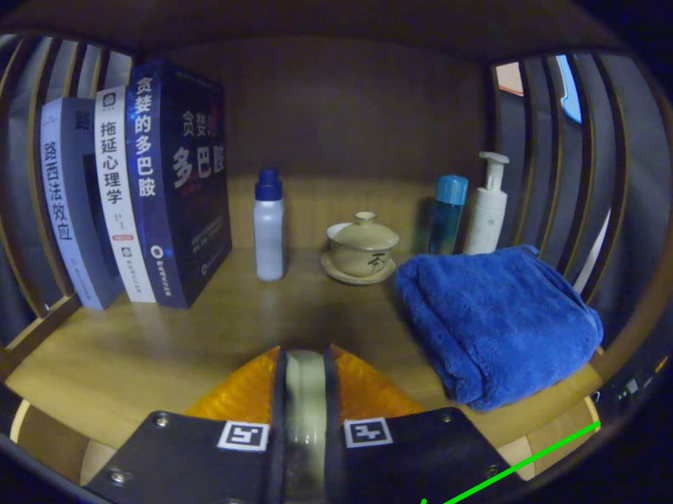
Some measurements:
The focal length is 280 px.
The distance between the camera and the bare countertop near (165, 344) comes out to 19.1 cm.
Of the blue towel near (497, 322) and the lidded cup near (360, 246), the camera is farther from the lidded cup.
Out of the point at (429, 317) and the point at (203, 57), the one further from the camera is the point at (203, 57).
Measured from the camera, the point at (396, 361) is 20.1 cm away.
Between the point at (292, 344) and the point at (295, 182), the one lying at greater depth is the point at (295, 182).
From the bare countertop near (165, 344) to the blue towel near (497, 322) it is 26.2 cm.
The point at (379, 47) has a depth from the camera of 27.9 cm.
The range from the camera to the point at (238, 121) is 31.3 cm.
